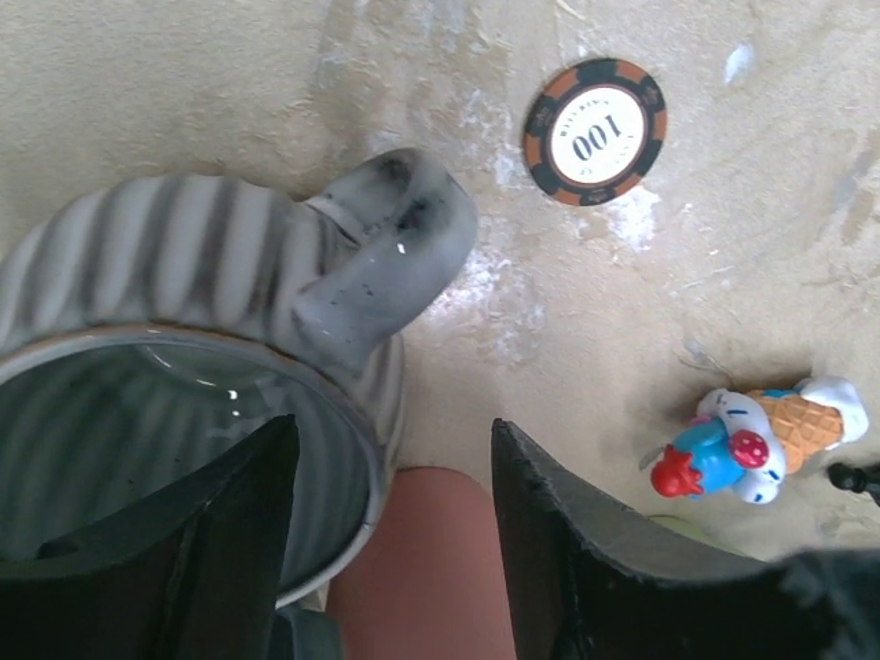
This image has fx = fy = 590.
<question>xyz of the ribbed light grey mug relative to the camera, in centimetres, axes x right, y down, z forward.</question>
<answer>(-4.3, -1.0, 10.1)</answer>
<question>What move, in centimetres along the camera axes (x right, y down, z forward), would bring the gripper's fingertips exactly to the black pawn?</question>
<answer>(20.1, 3.9, 10.3)</answer>
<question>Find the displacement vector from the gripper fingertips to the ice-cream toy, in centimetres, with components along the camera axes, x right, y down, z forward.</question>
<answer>(11.6, 0.9, 3.9)</answer>
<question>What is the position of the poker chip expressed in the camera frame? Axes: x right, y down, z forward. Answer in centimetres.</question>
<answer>(4.6, -5.5, 15.9)</answer>
